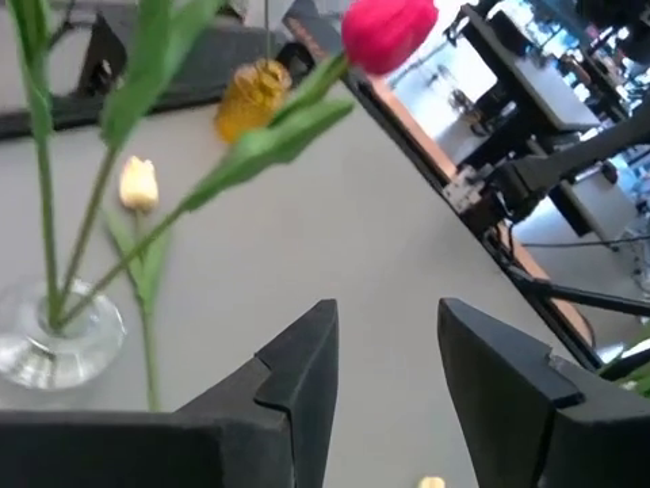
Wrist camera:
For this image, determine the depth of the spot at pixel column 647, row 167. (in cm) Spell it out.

Three hundred sixty-three centimetres.

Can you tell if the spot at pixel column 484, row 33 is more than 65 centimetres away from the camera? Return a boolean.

True

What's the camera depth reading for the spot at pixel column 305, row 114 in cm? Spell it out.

Nineteen centimetres.

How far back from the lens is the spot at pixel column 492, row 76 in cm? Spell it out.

One hundred seventeen centimetres.

